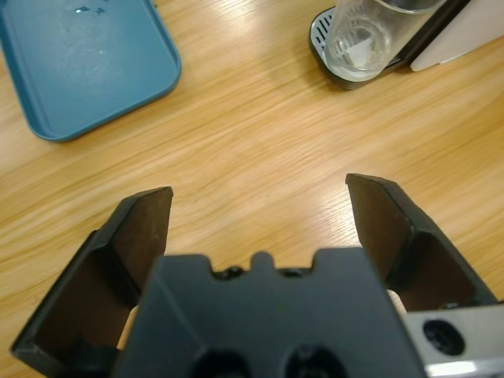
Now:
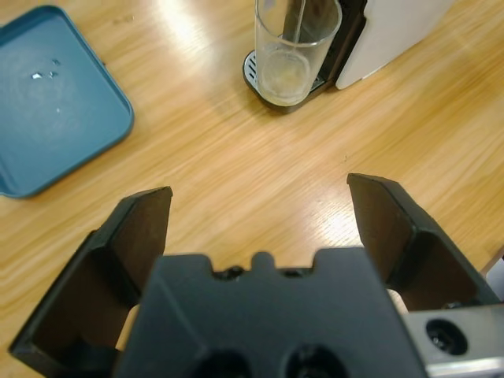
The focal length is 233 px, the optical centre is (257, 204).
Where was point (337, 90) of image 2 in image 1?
[410, 71]
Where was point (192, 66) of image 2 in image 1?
[250, 20]
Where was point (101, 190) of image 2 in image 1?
[137, 146]
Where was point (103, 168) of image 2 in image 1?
[142, 122]
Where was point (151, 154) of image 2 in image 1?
[194, 115]
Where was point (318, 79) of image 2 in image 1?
[396, 55]
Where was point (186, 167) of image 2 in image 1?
[229, 134]
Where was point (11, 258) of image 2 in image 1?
[39, 202]
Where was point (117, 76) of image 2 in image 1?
[167, 22]
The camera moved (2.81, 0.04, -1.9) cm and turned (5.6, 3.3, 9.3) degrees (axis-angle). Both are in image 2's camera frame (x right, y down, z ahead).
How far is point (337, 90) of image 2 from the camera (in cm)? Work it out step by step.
Match in image 1: (410, 71)
Lens distortion: small
With the camera's turn undone = (410, 71) rotated by (-5.6, -3.3, -9.3) degrees = (365, 84)
Disparity in x = 365 - 337 = 28 px
Pixels from centre = 365 - 257 = 108 px
Depth = (focal length × move right - pixels from centre × move ahead) / disparity = (233 × 2.81 - 108 × (-1.9)) / 28 = (654.73 - (-205.2)) / 28 = 859.93 / 28 = 30.7 cm
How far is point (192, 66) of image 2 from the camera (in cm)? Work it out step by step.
Match in image 1: (250, 20)
Lens distortion: small
With the camera's turn undone = (250, 20) rotated by (-5.6, -3.3, -9.3) degrees = (211, 58)
Disparity in x = 211 - 192 = 19 px
Pixels from centre = 211 - 257 = -46 px
Depth = (focal length × move right - pixels from centre × move ahead) / disparity = (233 × 2.81 - (-46) × (-1.9)) / 19 = (654.73 - 87.4) / 19 = 567.33 / 19 = 29.9 cm
